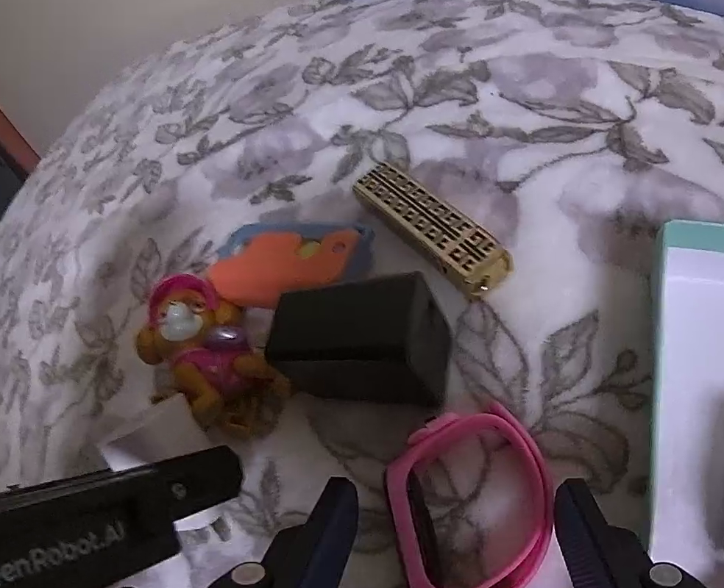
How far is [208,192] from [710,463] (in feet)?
0.940

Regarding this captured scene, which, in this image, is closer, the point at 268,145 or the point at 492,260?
the point at 492,260

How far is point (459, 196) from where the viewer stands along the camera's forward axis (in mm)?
192

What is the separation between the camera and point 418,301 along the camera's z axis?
0.127 meters

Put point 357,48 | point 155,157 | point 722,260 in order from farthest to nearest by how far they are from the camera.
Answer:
point 155,157 > point 357,48 > point 722,260

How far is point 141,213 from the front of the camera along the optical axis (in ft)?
0.909

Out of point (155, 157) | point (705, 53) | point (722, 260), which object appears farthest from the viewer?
point (155, 157)

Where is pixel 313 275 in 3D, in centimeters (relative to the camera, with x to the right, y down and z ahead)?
(-1.9, -0.7, 17.1)

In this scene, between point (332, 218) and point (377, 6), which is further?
point (377, 6)

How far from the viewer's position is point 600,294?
0.146 meters

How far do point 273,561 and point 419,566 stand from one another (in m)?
0.052

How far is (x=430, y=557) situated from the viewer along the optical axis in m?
0.116

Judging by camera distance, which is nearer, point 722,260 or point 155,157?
point 722,260

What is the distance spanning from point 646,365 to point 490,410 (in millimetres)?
56

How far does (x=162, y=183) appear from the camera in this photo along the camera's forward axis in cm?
30.8

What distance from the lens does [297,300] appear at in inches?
5.72

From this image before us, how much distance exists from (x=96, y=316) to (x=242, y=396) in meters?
0.158

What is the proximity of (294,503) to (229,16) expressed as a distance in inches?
23.01

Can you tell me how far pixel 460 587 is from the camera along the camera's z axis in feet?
0.373

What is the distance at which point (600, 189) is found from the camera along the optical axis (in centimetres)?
16.8

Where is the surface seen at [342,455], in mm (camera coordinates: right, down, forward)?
(-8, 56, 152)

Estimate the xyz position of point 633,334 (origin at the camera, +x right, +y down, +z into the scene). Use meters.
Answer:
(0.092, 0.011, 0.134)

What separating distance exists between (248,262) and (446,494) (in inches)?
4.81
